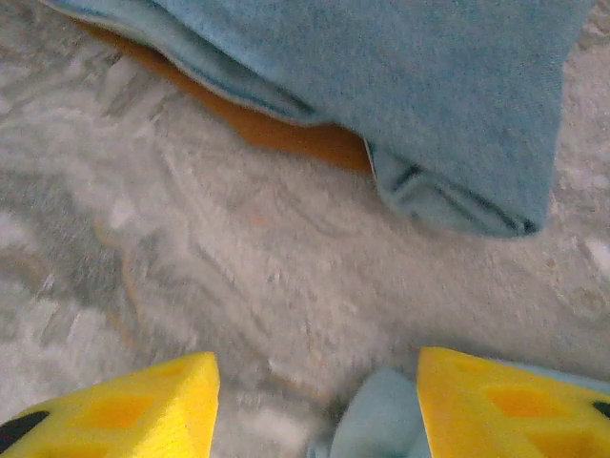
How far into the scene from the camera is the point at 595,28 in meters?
0.212

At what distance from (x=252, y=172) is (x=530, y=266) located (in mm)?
158

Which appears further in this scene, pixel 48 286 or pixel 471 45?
pixel 48 286

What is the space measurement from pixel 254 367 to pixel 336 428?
5.2cm

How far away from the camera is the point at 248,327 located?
187 millimetres

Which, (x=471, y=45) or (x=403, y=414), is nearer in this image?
(x=471, y=45)

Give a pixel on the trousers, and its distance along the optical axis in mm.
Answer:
(379,420), 190 mm

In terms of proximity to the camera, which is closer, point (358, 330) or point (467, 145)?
point (467, 145)

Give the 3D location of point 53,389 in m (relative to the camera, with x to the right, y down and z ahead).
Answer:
(-0.123, 0.077, 0.177)

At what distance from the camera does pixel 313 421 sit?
187 mm

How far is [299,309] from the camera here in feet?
0.622

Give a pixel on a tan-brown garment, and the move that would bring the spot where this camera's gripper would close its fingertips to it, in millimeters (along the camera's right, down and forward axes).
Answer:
[286, 129], offset (-12, -82, 82)

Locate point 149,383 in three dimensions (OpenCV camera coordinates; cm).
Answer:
(-3.2, 3.1, 7.4)

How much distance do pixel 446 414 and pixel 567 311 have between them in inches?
6.71

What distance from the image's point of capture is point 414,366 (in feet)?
0.634

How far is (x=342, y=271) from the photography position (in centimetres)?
19.2

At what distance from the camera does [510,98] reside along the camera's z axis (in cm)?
14.8

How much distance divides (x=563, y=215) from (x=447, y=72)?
11.7 cm

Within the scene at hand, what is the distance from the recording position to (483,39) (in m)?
0.151
